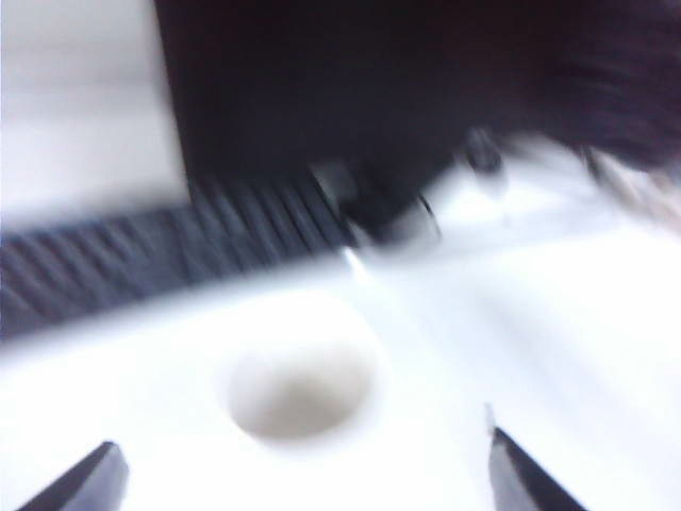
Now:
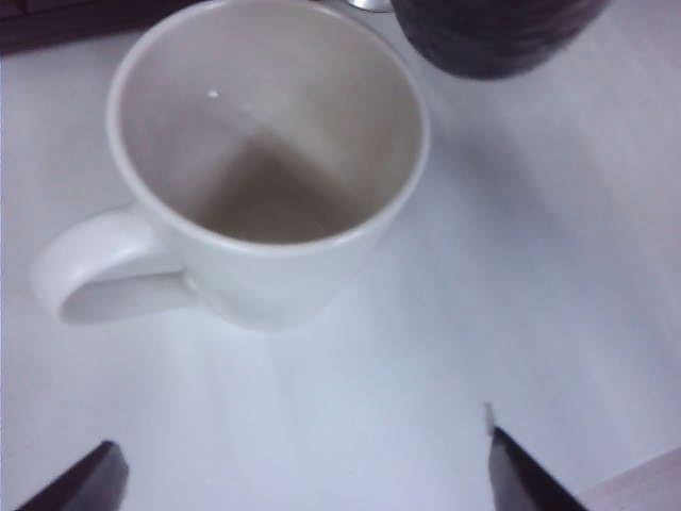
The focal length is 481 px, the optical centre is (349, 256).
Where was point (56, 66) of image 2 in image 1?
[138, 321]
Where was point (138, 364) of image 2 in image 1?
out of view
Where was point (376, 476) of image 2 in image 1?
out of view
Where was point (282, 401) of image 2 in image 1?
out of view
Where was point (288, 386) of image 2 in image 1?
out of view
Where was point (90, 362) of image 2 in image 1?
out of view
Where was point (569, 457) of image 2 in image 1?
out of view
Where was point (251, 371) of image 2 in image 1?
out of view
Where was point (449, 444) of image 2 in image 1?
out of view
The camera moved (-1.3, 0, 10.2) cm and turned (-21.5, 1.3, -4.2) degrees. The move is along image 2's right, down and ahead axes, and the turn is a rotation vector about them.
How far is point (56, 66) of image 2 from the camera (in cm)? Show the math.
In image 1: (138, 321)
Lens distortion: small
With the camera's turn undone = (138, 321) rotated by (21.5, -1.3, 4.2) degrees = (121, 121)
Shift in x = 121 - 56 = 65 px
Pixels from centre = 121 - 349 = -228 px
Depth = (focal length * move right - pixels from centre * move ahead) / shift = (481 * (-1.3) - (-228) * 10.2) / 65 = (-625.3 - (-2325.6)) / 65 = 1700.3 / 65 = 26.2 cm
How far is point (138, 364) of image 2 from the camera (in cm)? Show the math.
In image 1: out of view, so can't triangulate
Depth: about 21.6 cm
